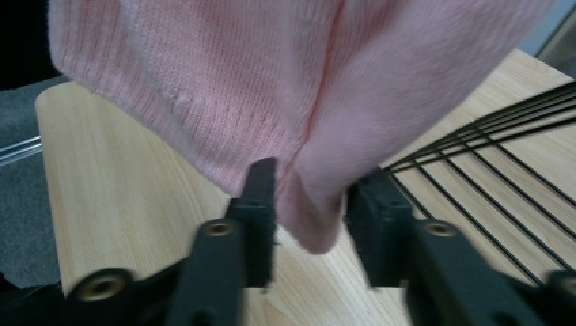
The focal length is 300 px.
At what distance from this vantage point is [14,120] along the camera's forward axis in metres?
1.308

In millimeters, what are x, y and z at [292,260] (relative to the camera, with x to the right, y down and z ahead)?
(4, 79, 240)

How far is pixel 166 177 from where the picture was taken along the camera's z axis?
288mm

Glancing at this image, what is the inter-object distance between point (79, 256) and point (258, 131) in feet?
0.699

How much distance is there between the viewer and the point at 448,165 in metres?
0.297

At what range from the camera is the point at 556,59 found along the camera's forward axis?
125.2cm

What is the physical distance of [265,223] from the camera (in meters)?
0.076

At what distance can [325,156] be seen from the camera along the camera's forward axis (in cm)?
9.2

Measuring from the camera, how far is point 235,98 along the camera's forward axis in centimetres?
12.9

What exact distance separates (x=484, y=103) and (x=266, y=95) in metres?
0.340

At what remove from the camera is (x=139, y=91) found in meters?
0.137

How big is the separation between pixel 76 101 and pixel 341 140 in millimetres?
383

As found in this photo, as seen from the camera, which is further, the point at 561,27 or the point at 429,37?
the point at 561,27

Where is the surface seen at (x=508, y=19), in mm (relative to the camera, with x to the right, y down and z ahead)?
(46, -30, 61)

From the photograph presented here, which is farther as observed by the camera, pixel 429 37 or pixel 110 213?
pixel 110 213

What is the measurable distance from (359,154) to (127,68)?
11.0cm

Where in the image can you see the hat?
(272, 82)

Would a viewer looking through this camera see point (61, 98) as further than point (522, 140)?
Yes
